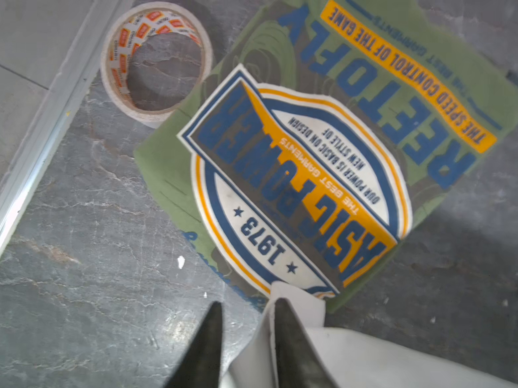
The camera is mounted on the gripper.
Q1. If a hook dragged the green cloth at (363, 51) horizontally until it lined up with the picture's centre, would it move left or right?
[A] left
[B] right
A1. A

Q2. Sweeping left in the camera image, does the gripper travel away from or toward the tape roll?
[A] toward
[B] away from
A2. A

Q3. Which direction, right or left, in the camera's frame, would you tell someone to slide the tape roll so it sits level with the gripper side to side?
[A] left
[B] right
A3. B

